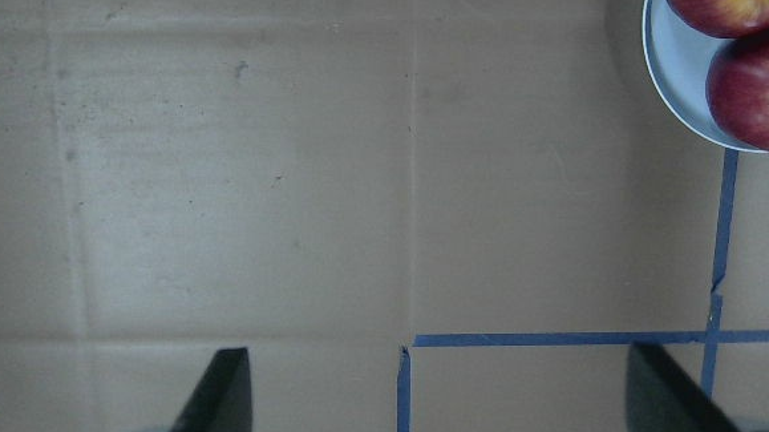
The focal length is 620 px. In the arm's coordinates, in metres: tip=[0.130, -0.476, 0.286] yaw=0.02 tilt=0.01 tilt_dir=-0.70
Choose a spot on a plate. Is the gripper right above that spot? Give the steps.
Plate: at (676, 51)
Spot straight below the gripper: (402, 168)
Gap right in the image ≈ 0.192 m
Gap up in the image ≈ 0.080 m
Image right, in the arm's axes = (cos(yaw), sin(yaw)) = (cos(0.02), sin(0.02)) = (1.000, 0.020)
Image up, in the arm's axes = (-sin(yaw), cos(yaw)) = (-0.020, 1.000)
Move = gap right × image right + gap up × image up = 0.192 × (1.000, 0.020) + 0.080 × (-0.020, 1.000) = (0.190, 0.084) m
Target = tip + move = (0.130, -0.476) + (0.190, 0.084) = (0.320, -0.392) m
Length of the move = √(0.190² + 0.084²) = 0.208 m
Lined up (within 0.02 m)? 0.208 ≥ 0.02, so no
